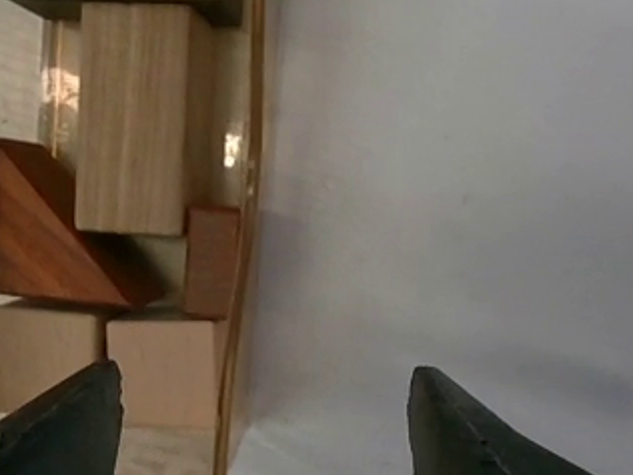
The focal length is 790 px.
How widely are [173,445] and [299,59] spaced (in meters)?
0.116

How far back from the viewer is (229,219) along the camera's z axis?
0.209 meters

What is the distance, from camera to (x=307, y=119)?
235 millimetres

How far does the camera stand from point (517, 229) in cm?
23.2

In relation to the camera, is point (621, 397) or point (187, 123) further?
point (621, 397)

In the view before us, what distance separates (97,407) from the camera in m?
0.128

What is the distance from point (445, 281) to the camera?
23.5 cm

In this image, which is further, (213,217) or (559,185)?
(559,185)

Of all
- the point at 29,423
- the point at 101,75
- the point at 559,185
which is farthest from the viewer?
the point at 559,185

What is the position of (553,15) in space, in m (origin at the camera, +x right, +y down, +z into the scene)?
(0.067, -0.063, 0.229)

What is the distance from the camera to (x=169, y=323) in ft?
0.691

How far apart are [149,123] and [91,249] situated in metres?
0.038

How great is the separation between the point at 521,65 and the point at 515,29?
0.034ft

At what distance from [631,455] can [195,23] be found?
0.177m

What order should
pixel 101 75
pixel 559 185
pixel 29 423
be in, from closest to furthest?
pixel 29 423 → pixel 101 75 → pixel 559 185

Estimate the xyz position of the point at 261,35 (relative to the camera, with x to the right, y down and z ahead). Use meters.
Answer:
(-0.015, -0.056, 0.221)

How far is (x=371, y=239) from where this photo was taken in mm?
235

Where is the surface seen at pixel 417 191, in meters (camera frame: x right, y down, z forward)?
(0.029, -0.013, 0.234)

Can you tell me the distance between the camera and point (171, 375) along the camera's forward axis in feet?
0.691

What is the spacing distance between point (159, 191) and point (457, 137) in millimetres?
88

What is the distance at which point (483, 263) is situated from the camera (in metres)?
0.234

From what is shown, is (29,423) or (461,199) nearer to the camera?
(29,423)

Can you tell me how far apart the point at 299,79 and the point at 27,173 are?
0.082 metres
